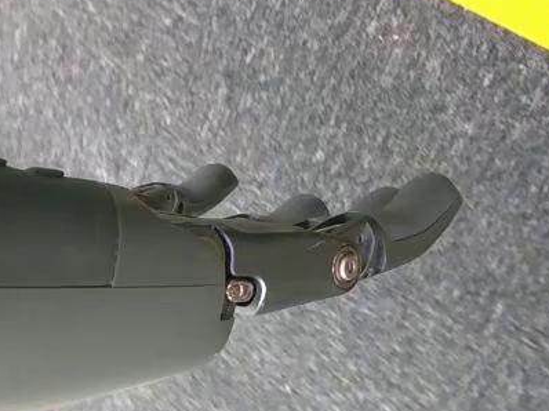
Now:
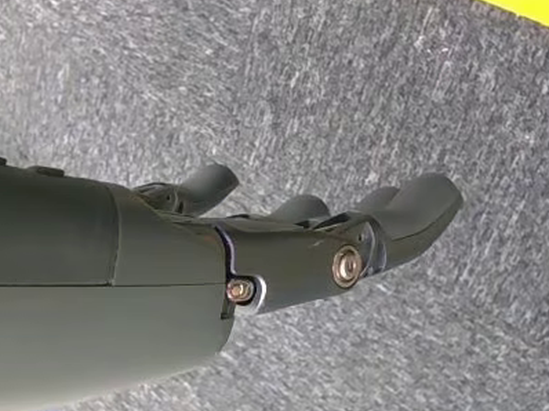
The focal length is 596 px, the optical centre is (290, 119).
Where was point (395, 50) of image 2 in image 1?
[348, 34]
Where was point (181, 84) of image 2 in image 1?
[138, 52]
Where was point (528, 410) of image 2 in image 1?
[450, 381]
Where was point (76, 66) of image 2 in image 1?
[34, 27]
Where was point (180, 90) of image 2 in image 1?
[137, 58]
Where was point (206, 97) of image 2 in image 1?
[163, 66]
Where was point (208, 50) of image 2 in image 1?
[167, 20]
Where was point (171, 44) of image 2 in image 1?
[131, 12]
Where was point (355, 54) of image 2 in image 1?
[310, 35]
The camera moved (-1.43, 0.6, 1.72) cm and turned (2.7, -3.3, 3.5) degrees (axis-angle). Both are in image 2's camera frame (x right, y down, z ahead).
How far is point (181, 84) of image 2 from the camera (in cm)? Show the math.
Match in image 1: (138, 52)
Lens distortion: small
With the camera's turn undone = (138, 52) rotated by (-2.7, 3.3, -3.5) degrees = (172, 89)
Shift in x = 172 - 181 = -9 px, too small to triangulate
Estimated depth ~ 75.0 cm
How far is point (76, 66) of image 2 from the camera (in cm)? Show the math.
Match in image 1: (34, 27)
Lens distortion: small
With the camera's turn undone = (34, 27) rotated by (-2.7, 3.3, -3.5) degrees = (71, 72)
Shift in y = 72 - 66 = 6 px, too small to triangulate
Estimated depth ~ 84.1 cm
